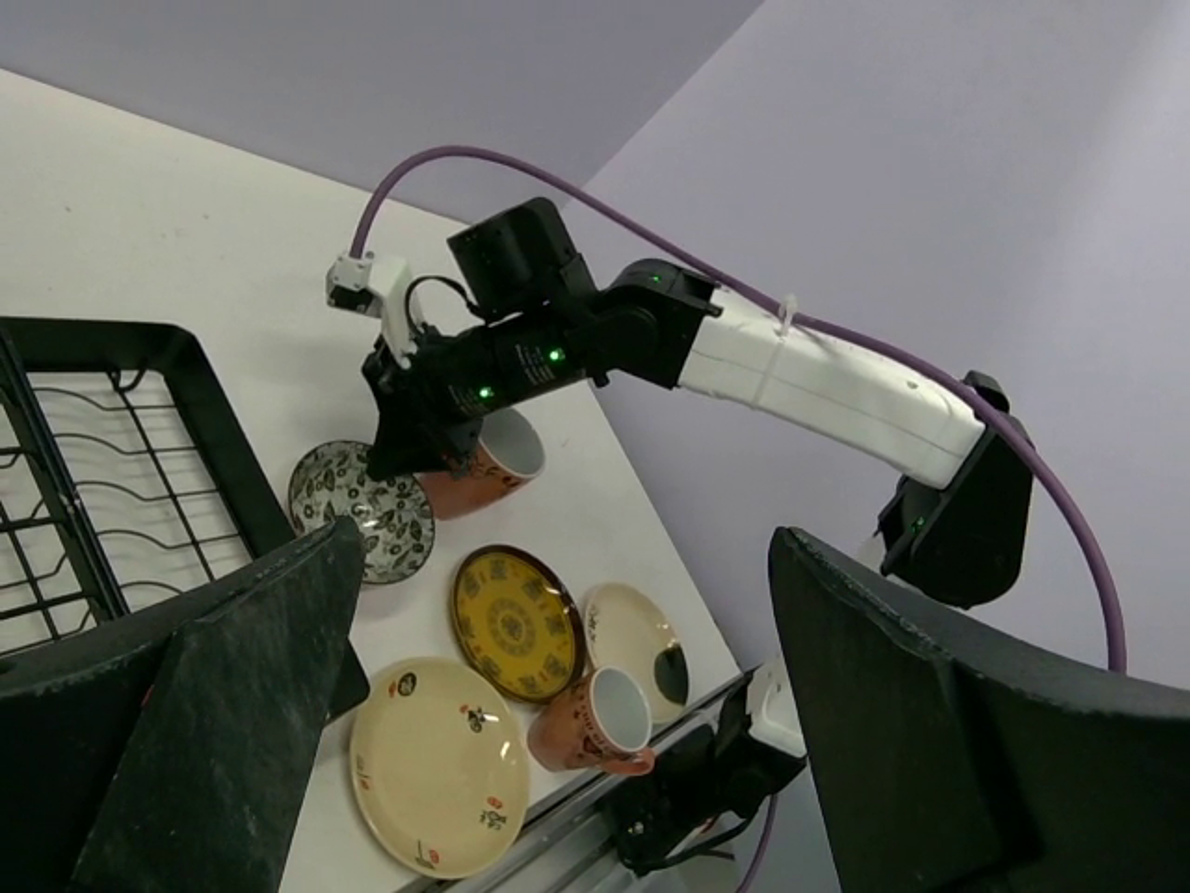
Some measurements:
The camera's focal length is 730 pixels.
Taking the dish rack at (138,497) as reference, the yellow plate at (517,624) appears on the right side in the photo.
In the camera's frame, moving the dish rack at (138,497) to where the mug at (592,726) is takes 28.6 cm to the right, 17.8 cm down and 9.3 cm forward.
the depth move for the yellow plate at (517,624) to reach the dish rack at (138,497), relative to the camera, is closer
